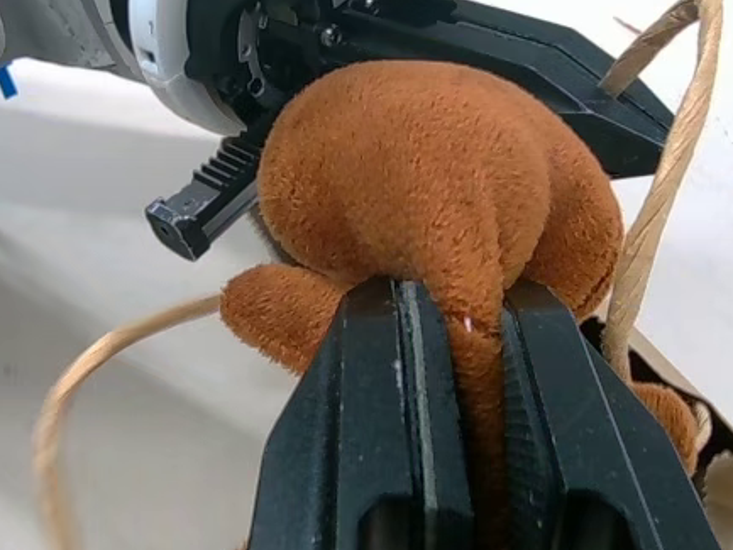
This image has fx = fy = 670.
1. which one closer to camera, the point at x=192, y=251 or the point at x=264, y=518? Tell me briefly.
That's the point at x=264, y=518.
2. I need to know which of the point at x=539, y=105 and the point at x=34, y=268 is farther from the camera. Tell me briefly.
The farther one is the point at x=34, y=268.
3. How far from the camera would you say the point at x=579, y=163 is? Tell me briefly.
98 mm from the camera.
4. Give the depth of the point at x=270, y=55 relative to the camera. Tell me briefly.
It's roughly 150 mm from the lens.
